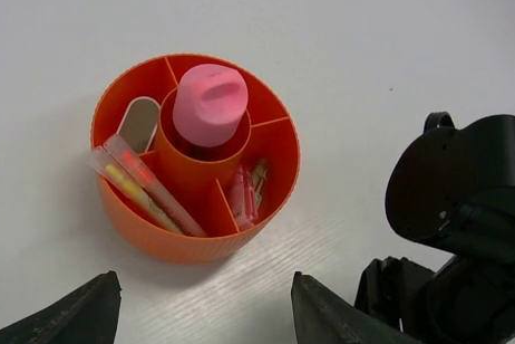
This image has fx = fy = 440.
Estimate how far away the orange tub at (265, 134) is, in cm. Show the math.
Real size ~ 15.9 cm
Edges: (116, 227), (261, 81)
Apparent size = sqrt((261 - 116)**2 + (227 - 81)**2) = 206 px
Depth = focal length * real size / apparent size = 440 * 15.9 / 206 = 34.0 cm
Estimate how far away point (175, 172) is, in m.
0.30
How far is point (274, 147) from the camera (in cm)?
35.2
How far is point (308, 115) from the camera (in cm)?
45.4
